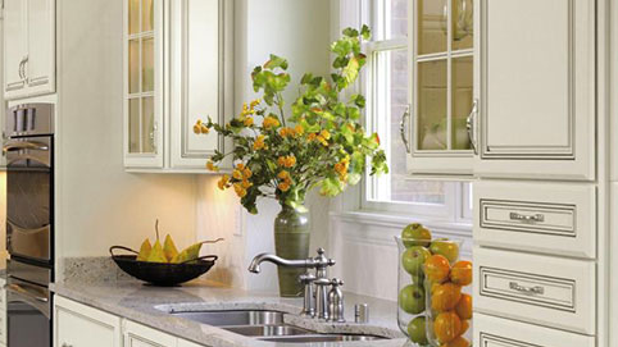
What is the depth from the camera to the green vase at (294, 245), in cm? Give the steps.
Edge pixels: (291, 204), (291, 297)
True size across the line of sight: about 31.6 cm
Apparent size = 297 - 204 = 93 px
Focal length: about 1290 px
Distance = focal length * true size / apparent size = 1290 * 31.6 / 93 = 438.3 cm
